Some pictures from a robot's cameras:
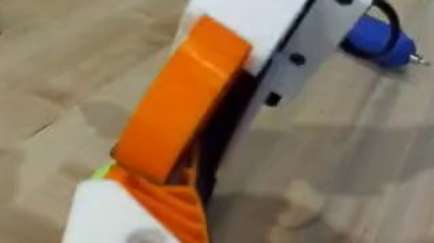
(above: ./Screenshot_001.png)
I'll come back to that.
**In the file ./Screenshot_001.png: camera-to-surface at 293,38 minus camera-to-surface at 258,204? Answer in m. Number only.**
-0.176

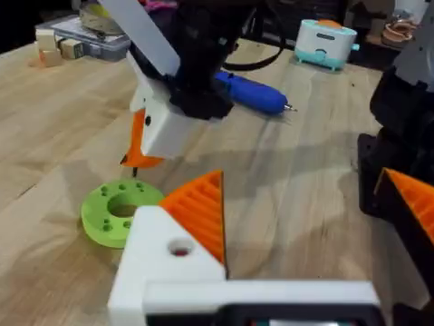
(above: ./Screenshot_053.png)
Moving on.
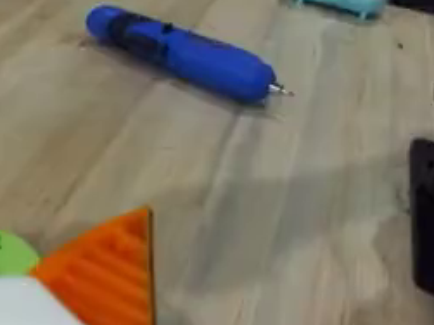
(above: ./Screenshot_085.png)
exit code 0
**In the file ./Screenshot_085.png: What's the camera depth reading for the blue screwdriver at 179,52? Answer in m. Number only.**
0.604

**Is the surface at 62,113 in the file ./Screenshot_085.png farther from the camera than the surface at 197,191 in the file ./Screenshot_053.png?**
Yes

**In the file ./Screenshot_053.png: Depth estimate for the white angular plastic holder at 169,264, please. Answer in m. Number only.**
0.117

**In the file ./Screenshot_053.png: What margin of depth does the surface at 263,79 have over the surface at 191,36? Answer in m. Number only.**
0.450

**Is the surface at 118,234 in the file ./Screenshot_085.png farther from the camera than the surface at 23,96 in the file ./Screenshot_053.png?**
No

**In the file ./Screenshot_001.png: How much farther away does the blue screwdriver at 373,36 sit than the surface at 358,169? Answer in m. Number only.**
0.140

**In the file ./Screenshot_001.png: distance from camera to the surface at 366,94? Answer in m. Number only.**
0.539

